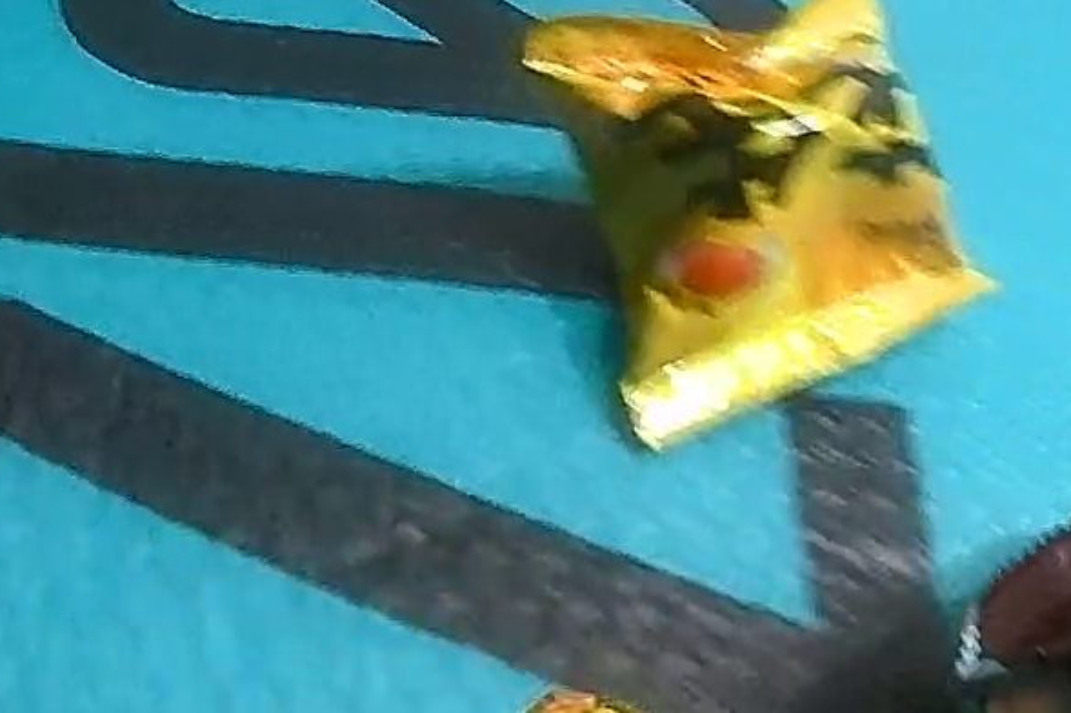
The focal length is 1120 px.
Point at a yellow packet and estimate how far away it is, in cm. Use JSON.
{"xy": [770, 195], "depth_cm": 16.3}
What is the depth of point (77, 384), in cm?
15.7
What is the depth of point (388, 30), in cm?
21.6
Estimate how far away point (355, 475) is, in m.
0.160
